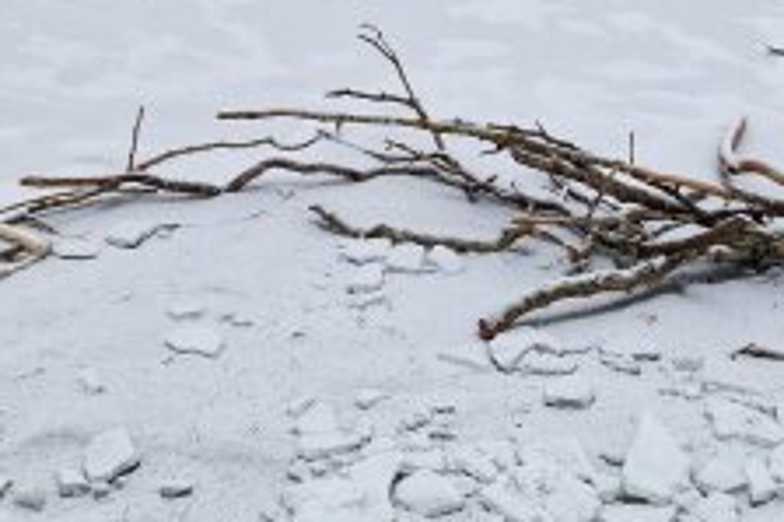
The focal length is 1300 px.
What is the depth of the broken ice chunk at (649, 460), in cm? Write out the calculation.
Edge pixels: (653, 416), (653, 505)
Physical size ~ 21.4 cm
Size in pixels = 505 - 416 = 89 px
Distance = focal length * physical size / size in pixels = 1300 * 21.4 / 89 = 312.6 cm
